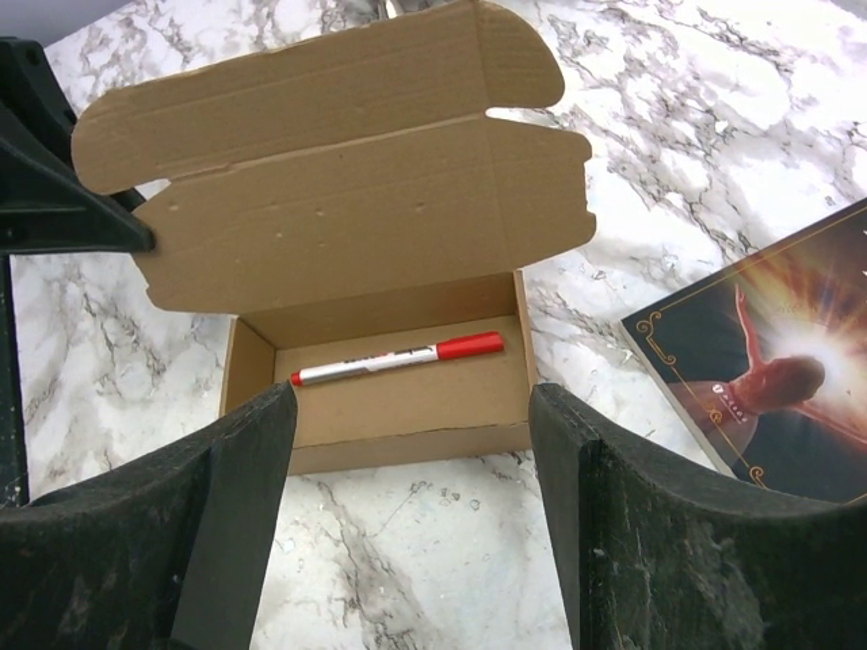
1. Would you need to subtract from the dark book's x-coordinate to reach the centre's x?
yes
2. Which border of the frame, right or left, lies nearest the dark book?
right
